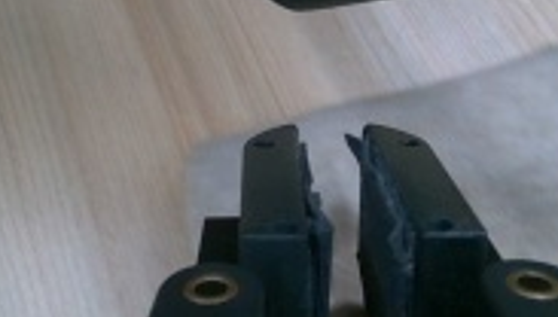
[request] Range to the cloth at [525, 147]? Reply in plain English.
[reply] In this image, the depth of the cloth at [525, 147] is roughly 16.5 centimetres.
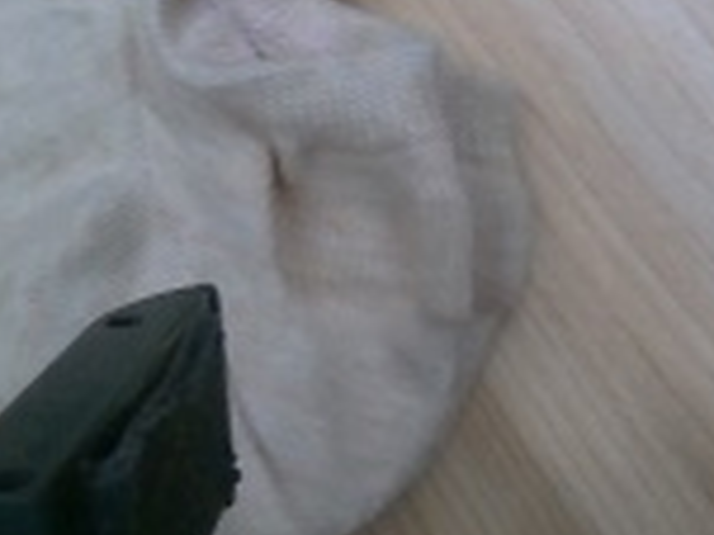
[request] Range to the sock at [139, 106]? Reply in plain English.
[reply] In this image, the depth of the sock at [139, 106] is roughly 15.5 centimetres.
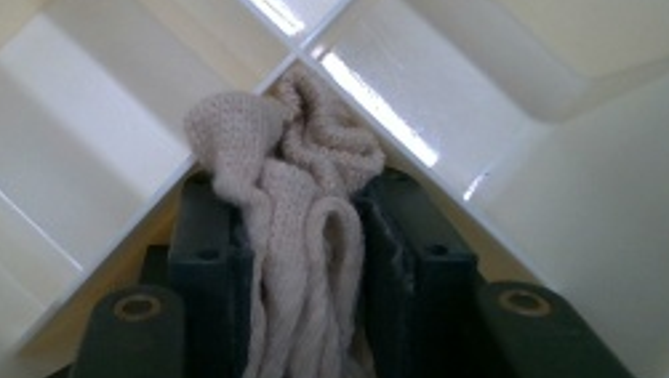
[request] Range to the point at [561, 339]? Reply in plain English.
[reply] In this image, the depth of the point at [561, 339] is roughly 6.4 centimetres.
